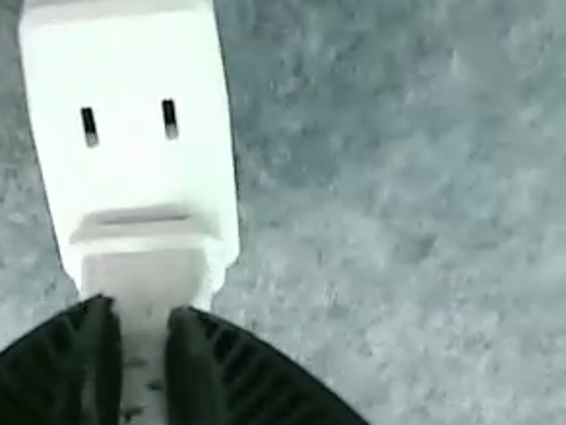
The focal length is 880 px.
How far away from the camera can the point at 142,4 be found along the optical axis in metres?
0.11

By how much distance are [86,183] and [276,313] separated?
72 millimetres

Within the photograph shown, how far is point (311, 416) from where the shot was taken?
104 mm

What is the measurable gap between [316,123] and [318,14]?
2.1cm

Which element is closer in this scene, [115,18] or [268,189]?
[115,18]

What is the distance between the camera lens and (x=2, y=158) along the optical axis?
5.88 inches

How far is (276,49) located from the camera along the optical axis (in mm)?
158

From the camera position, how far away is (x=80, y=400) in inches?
4.31

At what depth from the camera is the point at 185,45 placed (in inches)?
4.57

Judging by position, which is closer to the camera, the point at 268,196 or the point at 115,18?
the point at 115,18

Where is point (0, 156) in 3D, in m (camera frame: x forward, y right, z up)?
(0.149, -0.049, 0.010)

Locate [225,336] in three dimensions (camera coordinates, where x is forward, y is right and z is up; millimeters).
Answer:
(120, -8, -17)

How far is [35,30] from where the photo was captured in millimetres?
113

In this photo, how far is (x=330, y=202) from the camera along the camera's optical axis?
0.18m

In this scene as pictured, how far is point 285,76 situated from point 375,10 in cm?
2.0

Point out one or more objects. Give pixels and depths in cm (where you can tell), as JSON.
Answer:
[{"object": "single outlet socket", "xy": [128, 105]}, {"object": "white plug", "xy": [142, 274], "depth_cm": 12.7}]

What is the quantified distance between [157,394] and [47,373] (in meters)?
0.02
